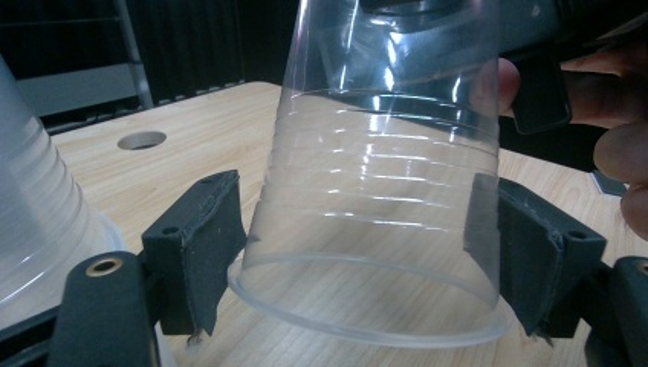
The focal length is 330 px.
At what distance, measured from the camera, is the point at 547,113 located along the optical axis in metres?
0.119

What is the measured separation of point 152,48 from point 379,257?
239.4 centimetres

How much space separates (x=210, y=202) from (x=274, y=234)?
0.70 inches

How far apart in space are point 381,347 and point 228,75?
262.1 cm

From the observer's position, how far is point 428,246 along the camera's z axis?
71 mm

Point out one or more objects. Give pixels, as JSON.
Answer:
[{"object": "clear plastic cup", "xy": [382, 190]}]

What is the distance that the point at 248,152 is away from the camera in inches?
13.81

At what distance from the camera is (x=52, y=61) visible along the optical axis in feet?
5.109

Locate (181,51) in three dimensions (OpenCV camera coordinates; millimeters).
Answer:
(-943, -875, 2177)

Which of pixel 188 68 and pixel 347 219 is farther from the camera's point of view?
pixel 188 68

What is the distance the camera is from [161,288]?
0.222 feet

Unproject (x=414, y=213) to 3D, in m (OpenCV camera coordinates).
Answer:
(0.019, 0.006, 0.071)

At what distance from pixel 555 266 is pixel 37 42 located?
206.5 centimetres

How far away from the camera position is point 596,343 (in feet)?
0.210

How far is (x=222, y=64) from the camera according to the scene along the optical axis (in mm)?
2445

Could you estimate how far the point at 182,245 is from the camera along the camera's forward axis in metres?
0.066

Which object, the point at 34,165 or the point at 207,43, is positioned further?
the point at 207,43
